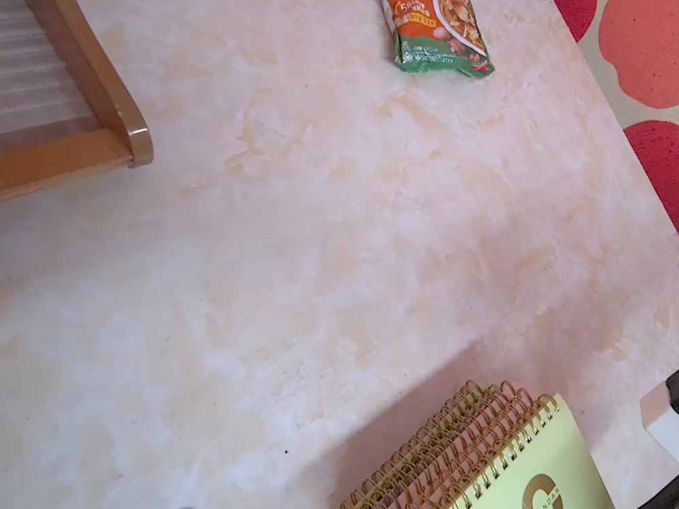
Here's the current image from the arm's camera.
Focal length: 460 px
Which one is closer up, point (426, 426) or point (601, 159)?
point (426, 426)
depth from camera for point (579, 203)
Report lengths in centimetres. Leave out the unit.
48.5
Measure the straight-line distance from point (172, 97) to point (386, 5). Report lengths in centimetres. Leave out the unit.
22.9
Order point (235, 432) and point (172, 97) by distance to the camera: which is closest?
point (235, 432)
Farther one, point (386, 5) or point (258, 103)?
point (386, 5)
